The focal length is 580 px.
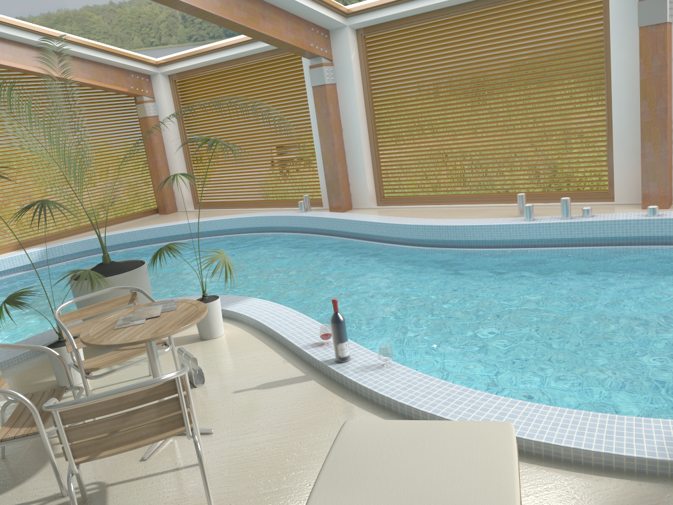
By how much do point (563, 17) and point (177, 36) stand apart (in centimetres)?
1260

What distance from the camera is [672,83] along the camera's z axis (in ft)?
23.3

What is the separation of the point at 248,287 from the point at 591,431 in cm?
511

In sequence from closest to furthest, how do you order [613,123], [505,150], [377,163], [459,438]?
[459,438], [613,123], [377,163], [505,150]

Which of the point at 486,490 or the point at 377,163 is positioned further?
the point at 377,163

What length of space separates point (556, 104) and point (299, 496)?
7.33 meters

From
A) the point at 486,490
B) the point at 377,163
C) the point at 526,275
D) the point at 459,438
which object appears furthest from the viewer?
the point at 377,163

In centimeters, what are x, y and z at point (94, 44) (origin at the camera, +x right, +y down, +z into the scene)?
(-468, -402, 1126)

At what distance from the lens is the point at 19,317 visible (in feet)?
24.3

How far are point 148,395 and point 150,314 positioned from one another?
3.01 ft

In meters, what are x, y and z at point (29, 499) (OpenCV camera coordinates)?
(-1.58, 1.27, 3.01)

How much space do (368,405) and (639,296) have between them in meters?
3.15

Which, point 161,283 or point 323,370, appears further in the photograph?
point 161,283

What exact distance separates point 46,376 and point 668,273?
18.8 feet

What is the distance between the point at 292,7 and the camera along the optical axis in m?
8.79

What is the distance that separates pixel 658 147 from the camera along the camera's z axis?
23.3 feet

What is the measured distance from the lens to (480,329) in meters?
5.01

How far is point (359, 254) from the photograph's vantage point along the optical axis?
823cm

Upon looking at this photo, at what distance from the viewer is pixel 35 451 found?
3485mm

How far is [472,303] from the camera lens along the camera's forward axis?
18.6 ft

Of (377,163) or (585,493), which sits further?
(377,163)

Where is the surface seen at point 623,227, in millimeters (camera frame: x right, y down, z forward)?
(3310, -292, 6724)

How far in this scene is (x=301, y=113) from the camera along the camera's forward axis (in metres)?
11.2
